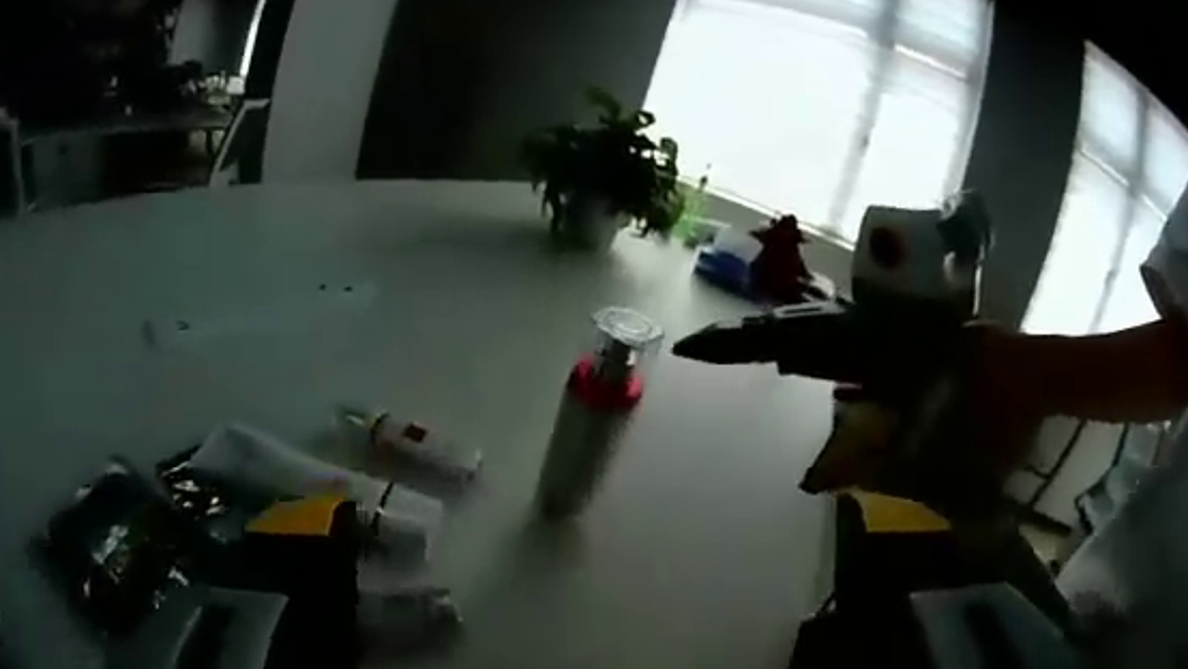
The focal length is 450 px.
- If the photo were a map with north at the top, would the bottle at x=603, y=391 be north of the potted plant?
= no
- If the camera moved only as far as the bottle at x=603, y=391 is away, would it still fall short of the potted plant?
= yes
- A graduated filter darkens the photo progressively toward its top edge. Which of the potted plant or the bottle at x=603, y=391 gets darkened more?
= the potted plant
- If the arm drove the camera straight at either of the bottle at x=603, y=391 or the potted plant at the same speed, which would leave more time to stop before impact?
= the potted plant
